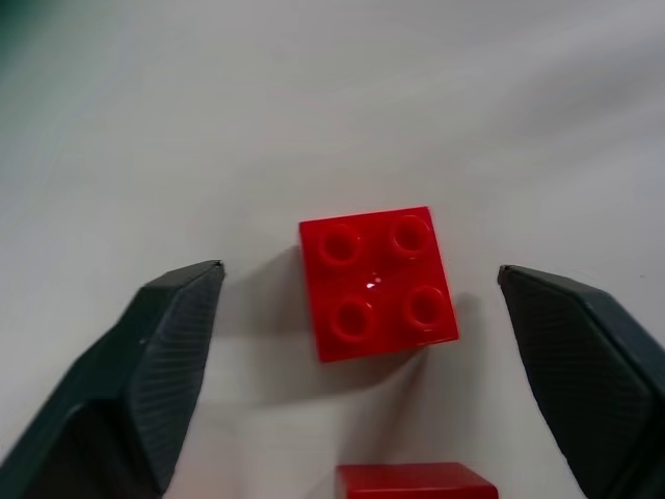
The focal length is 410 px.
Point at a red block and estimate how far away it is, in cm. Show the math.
Location: (377, 286)
Edges: (367, 215), (388, 350)
Size in pixels = √((388 - 367)² + (350 - 215)²) = 137 px
Physical size ≈ 3.0 cm
Distance from the camera = focal length · physical size / size in pixels = 410 · 3.0 / 137 = 9.0 cm
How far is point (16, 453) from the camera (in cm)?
5.4
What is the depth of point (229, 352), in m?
0.100
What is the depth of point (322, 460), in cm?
9.6
